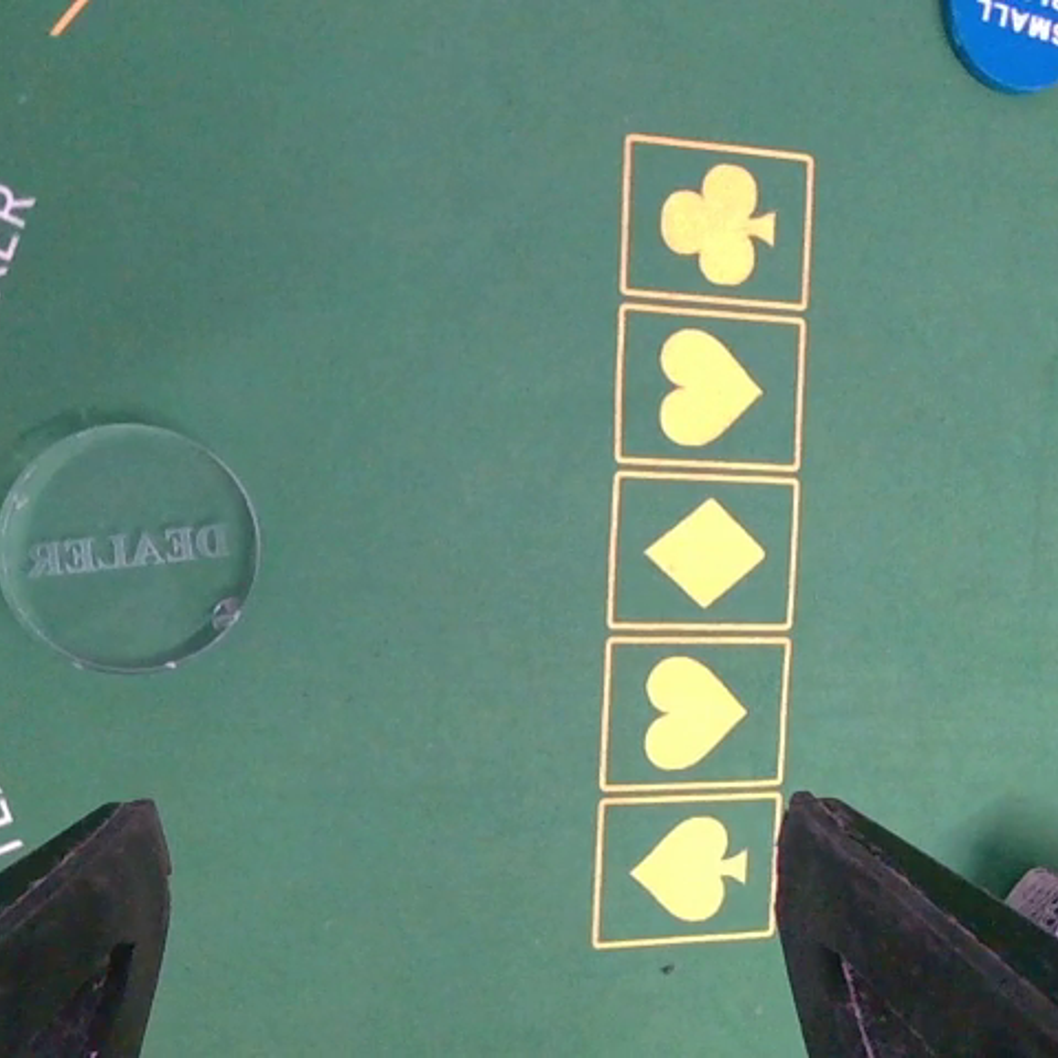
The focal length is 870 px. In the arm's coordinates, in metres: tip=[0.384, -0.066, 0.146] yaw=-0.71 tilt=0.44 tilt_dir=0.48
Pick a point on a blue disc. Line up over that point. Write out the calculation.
Blue disc: at (1019, 45)
Where the gripper would land: (385, 655)
Offset right in the picture ≈ 0.186 m
Offset up in the picture ≈ 0.170 m
Picture right, in the arm's axes = (cos(yaw), sin(yaw)) = (cos(-0.71), sin(-0.71)) = (0.758, -0.652)
Picture up, in the arm's axes = (-sin(yaw), cos(yaw)) = (0.652, 0.758)
Move = offset right * picture right + offset up * picture up = 0.186 * (0.758, -0.652) + 0.170 * (0.652, 0.758) = (0.252, 0.008) m
New position = tip + move = (0.384, -0.066) + (0.252, 0.008) = (0.636, -0.058) m
Distance to move = sqrt(0.252^2 + 0.008^2) = 0.252 m
Lined up before moving (within 0.02 m)? 0.252 >= 0.02, so no
